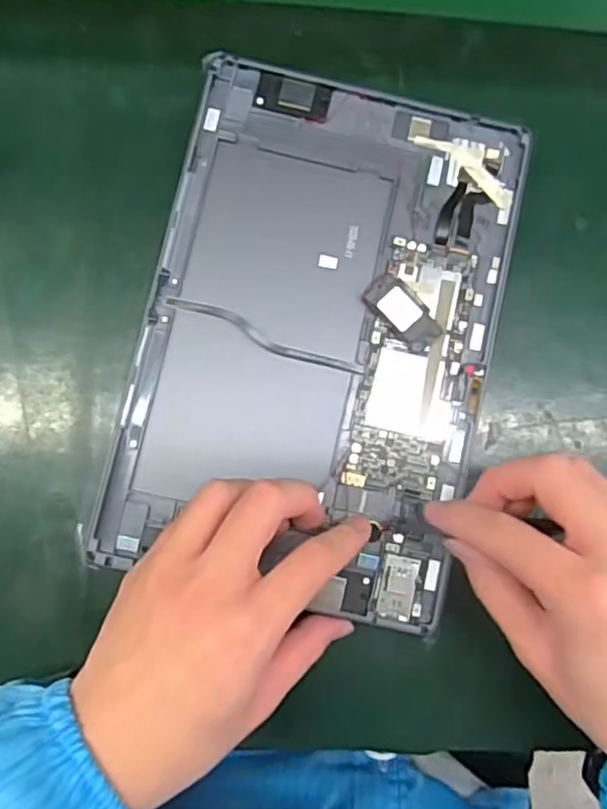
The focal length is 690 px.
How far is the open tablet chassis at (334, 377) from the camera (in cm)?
33.4
